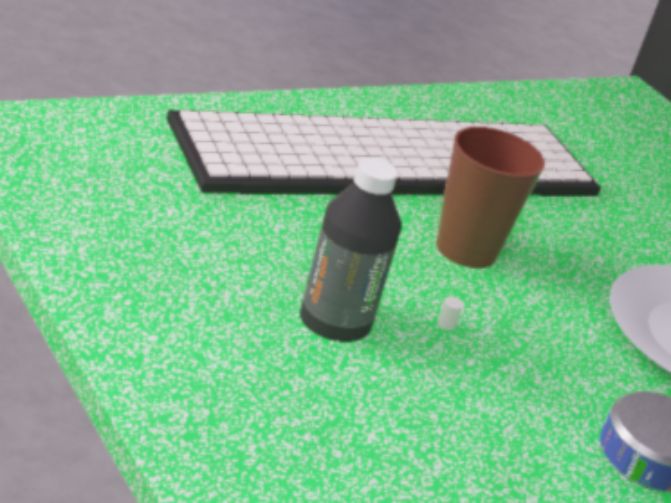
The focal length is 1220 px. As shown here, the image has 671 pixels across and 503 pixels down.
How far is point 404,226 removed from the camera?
3.764ft

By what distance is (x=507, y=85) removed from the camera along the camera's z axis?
1472 mm

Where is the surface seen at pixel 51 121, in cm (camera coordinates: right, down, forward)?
(-25.8, -11.8, 116.0)

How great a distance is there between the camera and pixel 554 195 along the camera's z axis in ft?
4.141

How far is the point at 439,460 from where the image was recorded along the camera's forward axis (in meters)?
0.886

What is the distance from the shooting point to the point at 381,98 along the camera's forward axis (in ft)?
4.467

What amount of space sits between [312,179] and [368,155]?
3.38 inches

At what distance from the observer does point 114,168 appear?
1117 millimetres

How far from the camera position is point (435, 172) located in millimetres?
1213

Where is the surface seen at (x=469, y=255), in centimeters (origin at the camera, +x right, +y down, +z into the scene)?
(12.2, 0.3, 110.2)

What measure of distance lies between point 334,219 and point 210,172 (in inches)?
8.75

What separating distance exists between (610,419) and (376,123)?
467mm

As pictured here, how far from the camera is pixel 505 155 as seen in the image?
1.118 metres

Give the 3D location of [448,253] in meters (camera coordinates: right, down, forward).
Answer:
(0.103, 0.002, 1.112)

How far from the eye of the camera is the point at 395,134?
1260mm
